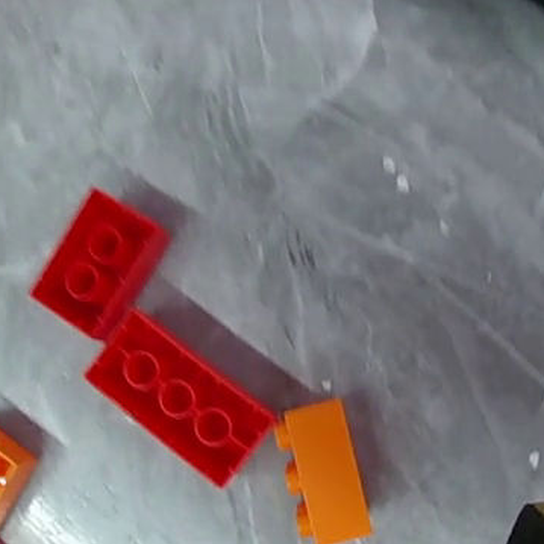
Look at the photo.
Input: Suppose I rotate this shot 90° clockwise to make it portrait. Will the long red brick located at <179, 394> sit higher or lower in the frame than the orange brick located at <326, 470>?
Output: Higher.
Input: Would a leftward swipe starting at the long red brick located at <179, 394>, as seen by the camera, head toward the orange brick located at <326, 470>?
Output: No.
